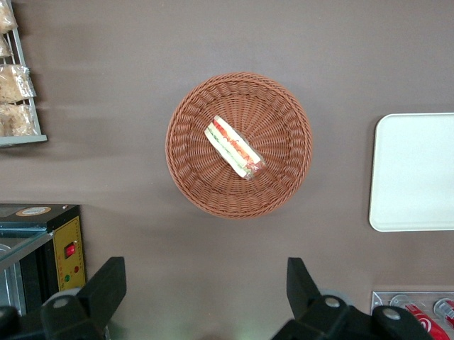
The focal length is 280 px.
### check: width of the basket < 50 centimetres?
yep

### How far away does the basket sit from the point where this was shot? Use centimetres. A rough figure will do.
Approximately 57 centimetres.

